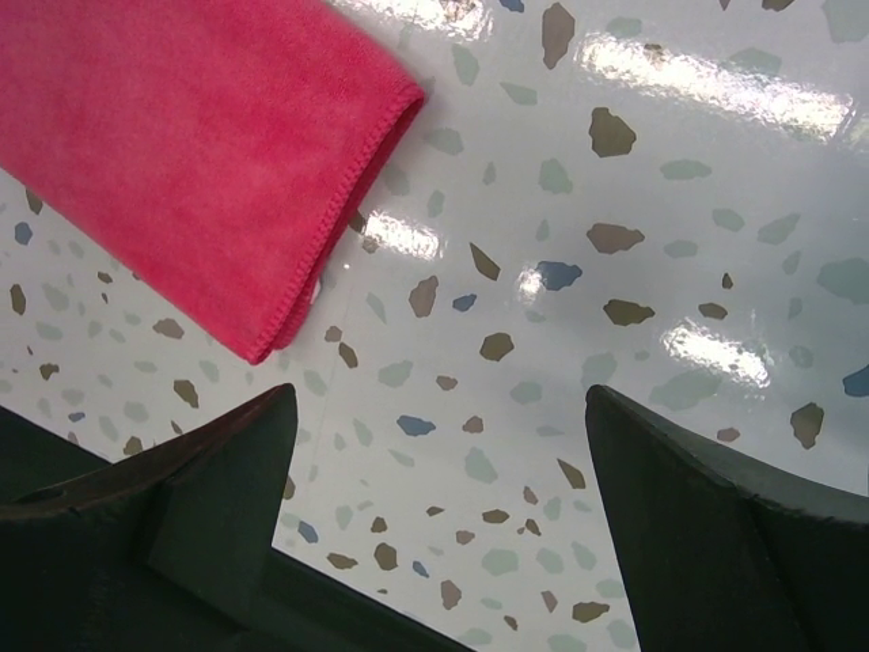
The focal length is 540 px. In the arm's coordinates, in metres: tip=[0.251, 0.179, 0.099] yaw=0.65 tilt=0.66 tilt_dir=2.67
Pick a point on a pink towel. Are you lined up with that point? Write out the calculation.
Pink towel: pixel (212, 136)
Going straight down, the gripper lands at: (508, 318)
Error right in the picture: about -0.129 m
Error up in the picture: about 0.077 m
Picture right, in the arm's axes = (cos(yaw), sin(yaw)) = (cos(0.65), sin(0.65)) = (0.796, 0.605)
Picture up, in the arm's axes = (-sin(yaw), cos(yaw)) = (-0.605, 0.796)
Move = error right * picture right + error up * picture up = -0.129 * (0.796, 0.605) + 0.077 * (-0.605, 0.796) = (-0.149, -0.017) m
Target = tip + move = (0.251, 0.179) + (-0.149, -0.017) = (0.102, 0.162) m
Distance to move = sqrt((-0.149)^2 + (-0.017)^2) = 0.150 m
Lined up (within 0.02 m)? 0.150 >= 0.02, so no
